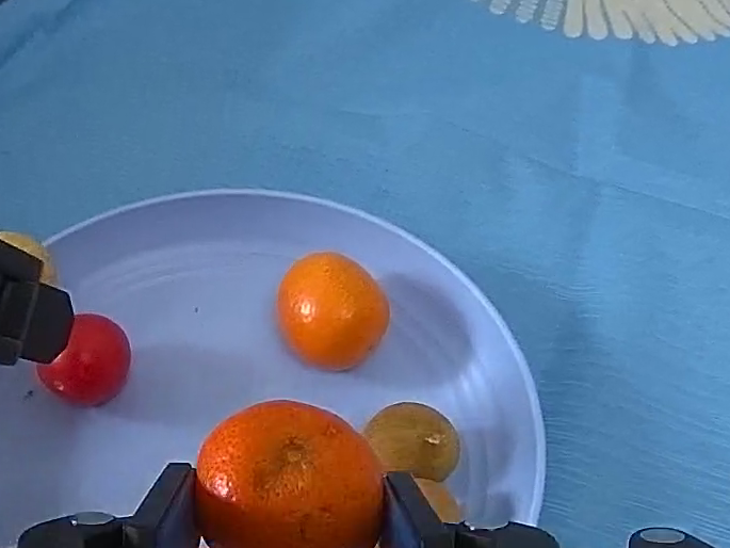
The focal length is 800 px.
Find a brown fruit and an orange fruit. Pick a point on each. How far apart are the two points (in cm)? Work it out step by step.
Brown fruit: pixel (408, 438), depth ≈ 22.0 cm
Orange fruit: pixel (285, 481), depth ≈ 12.4 cm
Difference in the image plane ≈ 3.5 cm
Depth difference = 22.0 - 12.4 = 9.6 cm
Total distance = sqrt(difference in the image plane^2 + depth difference^2) = sqrt(3.5^2 + 9.6^2) = 10.2 cm
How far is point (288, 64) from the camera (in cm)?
37.1
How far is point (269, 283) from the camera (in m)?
0.280
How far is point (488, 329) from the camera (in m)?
0.245
